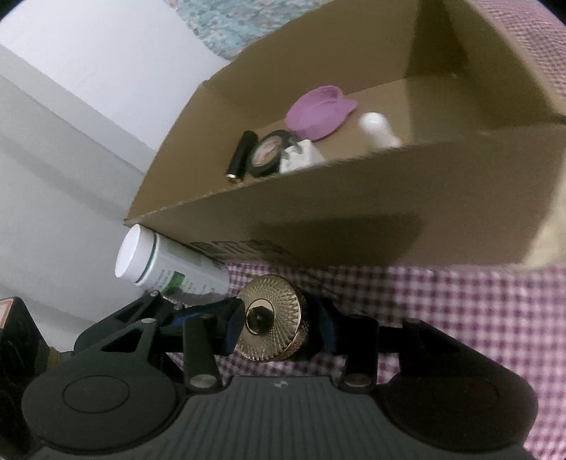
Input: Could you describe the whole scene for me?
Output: A black gripper holds a round, ribbed, copper-coloured object with a dark knob at its centre, above a checked cloth. Just beyond it is an open brown box with a few small items inside, including something purple and something white. A white cylindrical container lies beside the box, and there is a pale surface on the left.
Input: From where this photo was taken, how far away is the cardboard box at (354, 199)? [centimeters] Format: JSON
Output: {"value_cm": 10.0}
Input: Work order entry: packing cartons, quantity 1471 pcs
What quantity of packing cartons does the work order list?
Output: 1471 pcs
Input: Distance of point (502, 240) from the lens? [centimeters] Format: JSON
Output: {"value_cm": 9.4}
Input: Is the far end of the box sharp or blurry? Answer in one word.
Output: Blurry
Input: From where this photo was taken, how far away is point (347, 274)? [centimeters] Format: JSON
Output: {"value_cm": 17.9}
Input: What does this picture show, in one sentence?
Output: It shows a black gripper around a round, ribbed, copper-coloured object next to an open brown box on a checked cloth.
